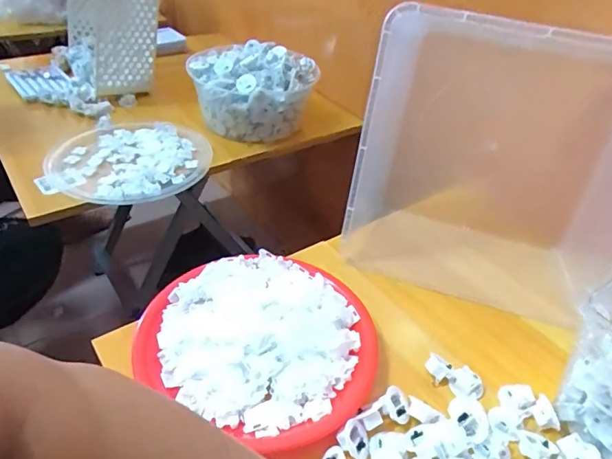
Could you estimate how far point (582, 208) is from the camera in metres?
0.614

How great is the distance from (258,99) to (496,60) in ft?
1.197

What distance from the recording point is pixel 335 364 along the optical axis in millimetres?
459

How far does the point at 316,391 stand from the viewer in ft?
1.435

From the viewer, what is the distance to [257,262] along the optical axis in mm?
546

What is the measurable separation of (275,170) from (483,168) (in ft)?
3.561

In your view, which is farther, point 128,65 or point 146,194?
point 128,65

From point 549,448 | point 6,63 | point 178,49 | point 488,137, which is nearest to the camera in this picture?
point 549,448

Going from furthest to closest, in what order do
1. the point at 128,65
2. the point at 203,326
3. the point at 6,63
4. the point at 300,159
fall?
1. the point at 300,159
2. the point at 6,63
3. the point at 128,65
4. the point at 203,326

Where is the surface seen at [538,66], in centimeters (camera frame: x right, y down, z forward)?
(27.6, -19.3, 56.7)

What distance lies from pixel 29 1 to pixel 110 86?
0.507 meters

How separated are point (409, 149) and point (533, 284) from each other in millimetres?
241

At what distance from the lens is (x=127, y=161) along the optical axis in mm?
722

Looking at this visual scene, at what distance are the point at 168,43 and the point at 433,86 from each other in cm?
75.2

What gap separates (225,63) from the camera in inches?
32.84

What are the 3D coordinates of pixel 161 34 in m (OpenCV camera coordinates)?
(-0.343, -0.464, 1.133)

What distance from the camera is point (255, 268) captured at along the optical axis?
0.541 meters

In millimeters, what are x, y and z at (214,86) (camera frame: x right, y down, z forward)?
(-150, -235, 783)

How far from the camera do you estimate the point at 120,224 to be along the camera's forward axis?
132.4cm

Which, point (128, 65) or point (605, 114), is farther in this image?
point (128, 65)

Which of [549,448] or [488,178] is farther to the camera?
[488,178]

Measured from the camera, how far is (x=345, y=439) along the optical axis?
15.79 inches

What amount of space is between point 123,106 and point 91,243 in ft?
1.852
